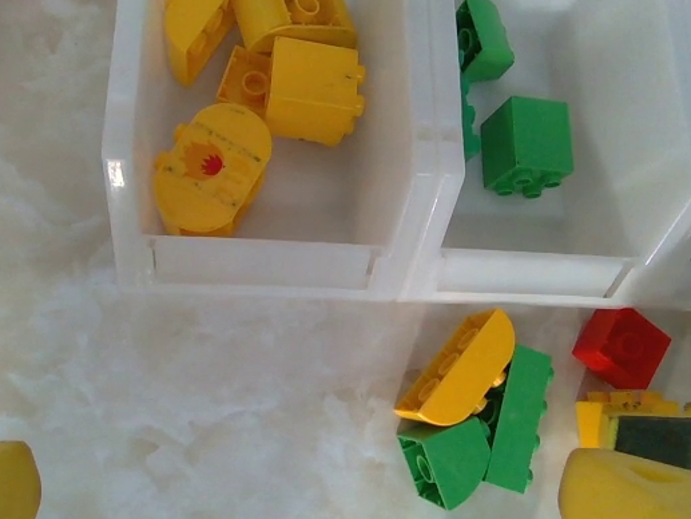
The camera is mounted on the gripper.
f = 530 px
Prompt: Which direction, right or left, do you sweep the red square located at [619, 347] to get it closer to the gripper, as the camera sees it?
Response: left

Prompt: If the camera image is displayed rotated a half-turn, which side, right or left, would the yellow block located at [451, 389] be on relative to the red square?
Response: right

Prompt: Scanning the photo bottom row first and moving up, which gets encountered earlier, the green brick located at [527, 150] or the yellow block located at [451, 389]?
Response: the yellow block

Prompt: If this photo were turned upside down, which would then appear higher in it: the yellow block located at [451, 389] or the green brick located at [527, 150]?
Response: the yellow block

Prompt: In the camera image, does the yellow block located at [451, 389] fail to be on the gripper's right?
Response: no

